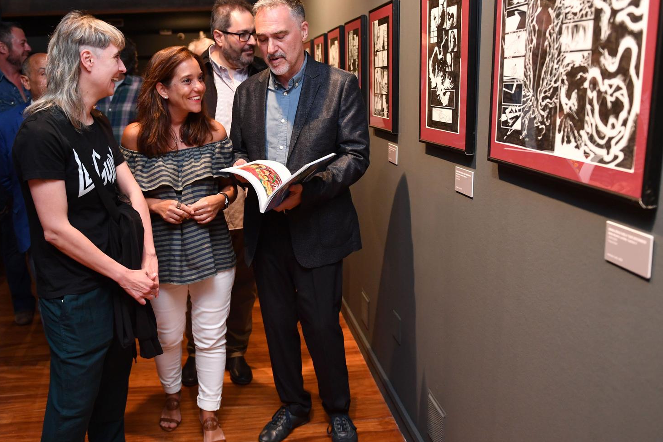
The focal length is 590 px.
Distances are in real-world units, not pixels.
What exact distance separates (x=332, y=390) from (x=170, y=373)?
2.45ft

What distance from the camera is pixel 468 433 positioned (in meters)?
1.98

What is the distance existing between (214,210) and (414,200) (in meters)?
0.83

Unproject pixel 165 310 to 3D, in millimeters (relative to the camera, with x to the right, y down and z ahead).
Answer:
(-692, 371, 2419)

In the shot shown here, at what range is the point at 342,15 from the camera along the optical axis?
3.75 m

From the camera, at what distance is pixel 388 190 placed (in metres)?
2.91

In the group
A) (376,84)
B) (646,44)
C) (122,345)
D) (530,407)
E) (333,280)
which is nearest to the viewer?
(646,44)

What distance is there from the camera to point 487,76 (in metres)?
1.73

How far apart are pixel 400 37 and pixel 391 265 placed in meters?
1.05

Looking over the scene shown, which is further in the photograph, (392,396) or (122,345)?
(392,396)

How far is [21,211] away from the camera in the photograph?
11.6 ft

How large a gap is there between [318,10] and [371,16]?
1795 mm

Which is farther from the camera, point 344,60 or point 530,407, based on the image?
point 344,60

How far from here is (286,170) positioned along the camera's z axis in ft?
6.86

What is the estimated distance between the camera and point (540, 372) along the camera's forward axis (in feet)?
4.96

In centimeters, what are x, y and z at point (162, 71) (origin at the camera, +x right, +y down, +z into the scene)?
(-65, -58, 224)

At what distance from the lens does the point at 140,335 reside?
79.3 inches

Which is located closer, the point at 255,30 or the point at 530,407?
the point at 530,407

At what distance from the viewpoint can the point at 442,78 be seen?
6.65ft

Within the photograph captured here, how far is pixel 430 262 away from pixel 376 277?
897 mm

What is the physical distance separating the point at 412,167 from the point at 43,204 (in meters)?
1.44

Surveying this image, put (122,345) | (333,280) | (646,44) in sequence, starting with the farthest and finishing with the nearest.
(333,280), (122,345), (646,44)

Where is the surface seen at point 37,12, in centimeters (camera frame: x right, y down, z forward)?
(-341, -241, 666)
